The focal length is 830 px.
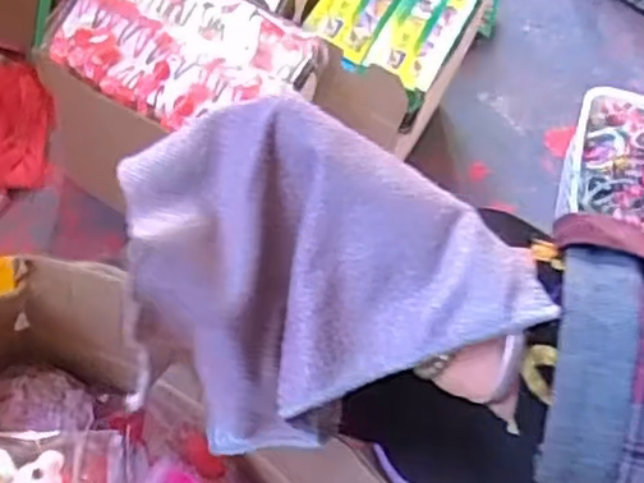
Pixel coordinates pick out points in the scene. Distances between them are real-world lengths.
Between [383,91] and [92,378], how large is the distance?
0.378m

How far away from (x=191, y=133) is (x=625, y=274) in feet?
0.625

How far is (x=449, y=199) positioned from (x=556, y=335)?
0.068 m

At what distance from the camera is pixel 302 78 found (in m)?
0.762

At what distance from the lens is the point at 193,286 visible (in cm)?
34.8

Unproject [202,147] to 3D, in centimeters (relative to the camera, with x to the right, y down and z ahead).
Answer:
(-5.2, -4.1, 35.7)

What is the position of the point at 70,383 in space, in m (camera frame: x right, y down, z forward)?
(-0.211, 0.118, 0.694)

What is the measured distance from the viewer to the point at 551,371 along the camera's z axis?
35.8 centimetres

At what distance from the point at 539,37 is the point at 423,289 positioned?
0.901m

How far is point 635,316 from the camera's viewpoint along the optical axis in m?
0.353

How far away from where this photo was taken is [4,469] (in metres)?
0.461

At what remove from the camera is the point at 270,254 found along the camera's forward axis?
37.3 cm

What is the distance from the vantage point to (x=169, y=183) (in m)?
0.354

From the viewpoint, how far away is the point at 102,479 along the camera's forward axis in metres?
0.656

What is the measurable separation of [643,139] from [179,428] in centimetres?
60.9

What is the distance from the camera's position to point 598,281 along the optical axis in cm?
36.0

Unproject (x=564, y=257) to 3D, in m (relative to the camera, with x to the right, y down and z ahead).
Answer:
(0.100, 0.005, 0.367)

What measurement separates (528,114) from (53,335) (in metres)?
0.686
